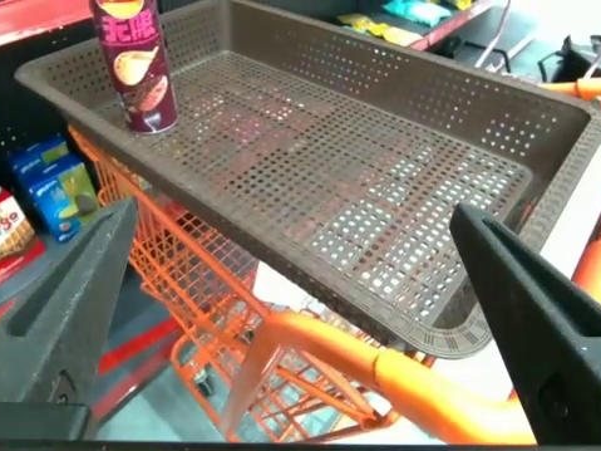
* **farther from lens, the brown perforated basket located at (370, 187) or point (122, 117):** Point (122, 117).
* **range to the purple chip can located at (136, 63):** 43.3 centimetres.
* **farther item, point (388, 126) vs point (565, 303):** Point (388, 126).
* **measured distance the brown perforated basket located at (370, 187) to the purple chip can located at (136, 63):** 29.0 centimetres.
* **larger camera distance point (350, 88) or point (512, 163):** Point (350, 88).
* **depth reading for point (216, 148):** 49.1 centimetres.
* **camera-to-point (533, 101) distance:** 44.6 centimetres.
